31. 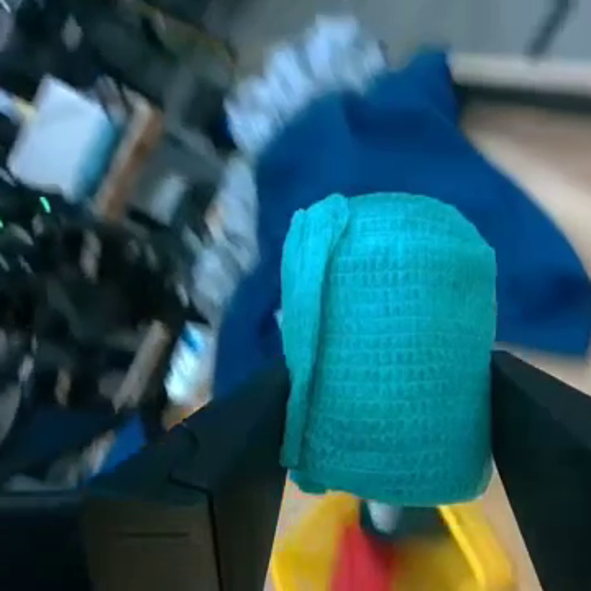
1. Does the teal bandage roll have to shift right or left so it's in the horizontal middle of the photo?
Left.
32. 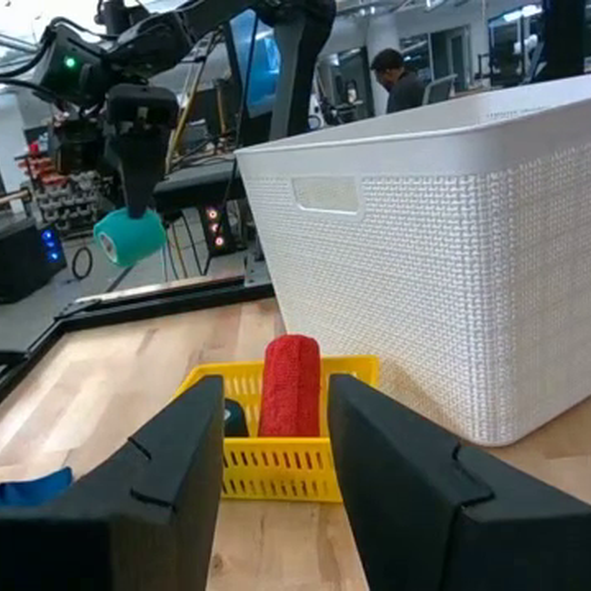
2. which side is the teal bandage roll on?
Left.
